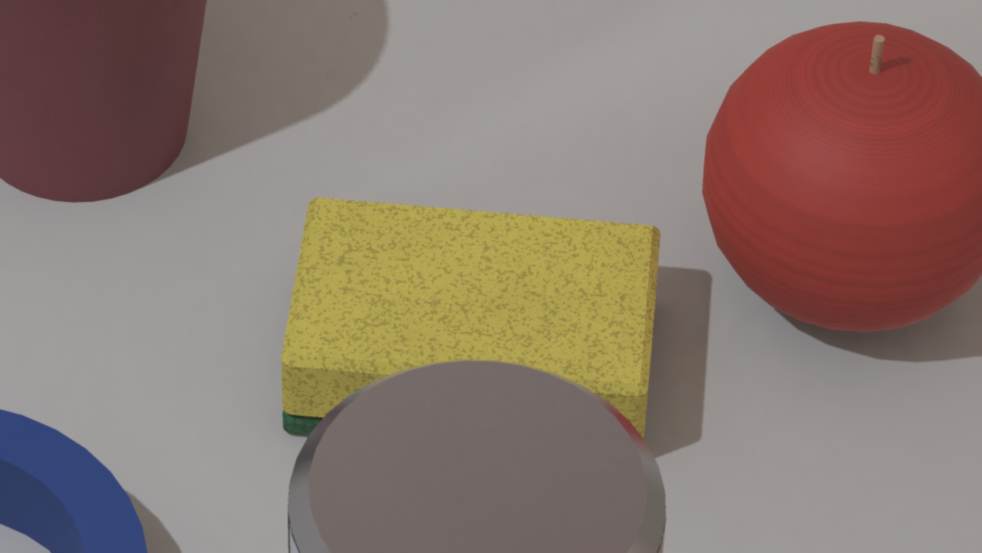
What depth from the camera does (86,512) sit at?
0.813 m

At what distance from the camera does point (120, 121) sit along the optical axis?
0.891m

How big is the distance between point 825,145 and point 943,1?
5.72 inches

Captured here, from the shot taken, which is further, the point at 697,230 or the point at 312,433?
the point at 697,230

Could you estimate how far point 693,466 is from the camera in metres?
0.859

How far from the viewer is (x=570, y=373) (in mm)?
842

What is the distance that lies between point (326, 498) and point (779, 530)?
173mm

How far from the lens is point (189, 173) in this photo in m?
0.921

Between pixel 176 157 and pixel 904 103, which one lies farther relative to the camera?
pixel 176 157

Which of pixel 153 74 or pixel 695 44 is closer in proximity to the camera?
pixel 153 74

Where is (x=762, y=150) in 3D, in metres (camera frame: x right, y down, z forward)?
(0.064, -0.030, 0.850)

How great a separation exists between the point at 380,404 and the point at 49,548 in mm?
142

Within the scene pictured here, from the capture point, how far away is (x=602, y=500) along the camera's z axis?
0.707 metres

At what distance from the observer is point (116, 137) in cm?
89.6

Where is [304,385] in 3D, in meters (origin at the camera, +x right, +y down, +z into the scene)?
(-0.044, 0.025, 0.848)

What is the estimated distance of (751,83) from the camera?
86.4 centimetres

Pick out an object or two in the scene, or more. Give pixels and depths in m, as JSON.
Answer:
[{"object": "sponge", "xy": [466, 300], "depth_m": 0.857}]

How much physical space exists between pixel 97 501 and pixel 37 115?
0.116m
